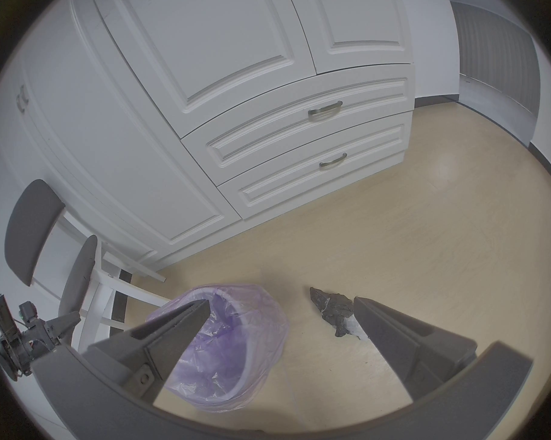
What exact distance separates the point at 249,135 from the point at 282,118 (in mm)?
101

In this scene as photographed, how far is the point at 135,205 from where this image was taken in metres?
0.438

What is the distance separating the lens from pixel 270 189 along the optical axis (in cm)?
54.6

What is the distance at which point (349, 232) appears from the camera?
50.8 cm

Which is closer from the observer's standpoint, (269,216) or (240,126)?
(240,126)

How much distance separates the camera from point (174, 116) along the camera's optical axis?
1.003 ft

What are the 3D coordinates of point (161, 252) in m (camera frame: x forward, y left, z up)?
(0.634, 0.542, -0.149)

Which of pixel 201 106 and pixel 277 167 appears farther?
pixel 277 167

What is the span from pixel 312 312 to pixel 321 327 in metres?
0.050

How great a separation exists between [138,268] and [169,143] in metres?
0.596

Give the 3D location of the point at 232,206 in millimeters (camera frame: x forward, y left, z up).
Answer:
(564, 156, 50)

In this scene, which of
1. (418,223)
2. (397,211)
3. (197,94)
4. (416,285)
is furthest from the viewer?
(397,211)

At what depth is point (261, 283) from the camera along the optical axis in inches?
20.35

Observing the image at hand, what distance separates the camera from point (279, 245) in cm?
58.2

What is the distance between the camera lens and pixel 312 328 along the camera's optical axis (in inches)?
14.81

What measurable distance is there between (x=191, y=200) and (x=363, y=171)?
0.677 m

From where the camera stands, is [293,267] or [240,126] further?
[293,267]

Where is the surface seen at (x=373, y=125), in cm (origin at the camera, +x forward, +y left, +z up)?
(43.9, -34.0, 33.1)

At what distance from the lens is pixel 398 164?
601 millimetres

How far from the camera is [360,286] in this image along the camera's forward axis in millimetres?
395

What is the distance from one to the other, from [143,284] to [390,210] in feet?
4.347

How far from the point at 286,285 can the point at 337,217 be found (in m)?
0.309

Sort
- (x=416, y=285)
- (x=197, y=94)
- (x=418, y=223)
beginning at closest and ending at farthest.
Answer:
(x=197, y=94) < (x=416, y=285) < (x=418, y=223)
